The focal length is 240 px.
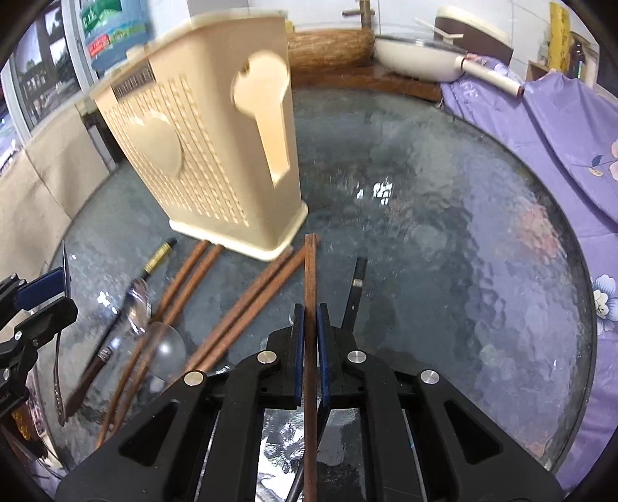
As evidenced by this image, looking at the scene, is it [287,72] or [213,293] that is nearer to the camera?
[287,72]

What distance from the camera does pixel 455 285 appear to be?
0.477 feet

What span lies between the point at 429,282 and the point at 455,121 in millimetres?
335

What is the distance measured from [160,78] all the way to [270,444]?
19.6 centimetres

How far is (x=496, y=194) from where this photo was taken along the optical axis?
19.5 cm

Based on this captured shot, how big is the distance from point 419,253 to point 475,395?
4.39 inches

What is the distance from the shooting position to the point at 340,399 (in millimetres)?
65

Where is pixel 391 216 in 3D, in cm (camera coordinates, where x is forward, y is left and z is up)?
(19.1, -7.0, 2.8)

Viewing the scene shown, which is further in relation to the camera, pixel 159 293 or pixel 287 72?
pixel 159 293

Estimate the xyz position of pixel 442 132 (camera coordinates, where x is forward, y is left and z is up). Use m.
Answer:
(0.283, -0.200, 0.174)

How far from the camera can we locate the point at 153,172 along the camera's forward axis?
14.3cm

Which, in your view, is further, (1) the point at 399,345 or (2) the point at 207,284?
(2) the point at 207,284

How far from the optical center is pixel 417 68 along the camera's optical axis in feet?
1.445

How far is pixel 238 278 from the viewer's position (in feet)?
0.555

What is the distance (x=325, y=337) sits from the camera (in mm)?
91

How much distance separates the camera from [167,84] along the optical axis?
2.90 inches

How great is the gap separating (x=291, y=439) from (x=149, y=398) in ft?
0.339
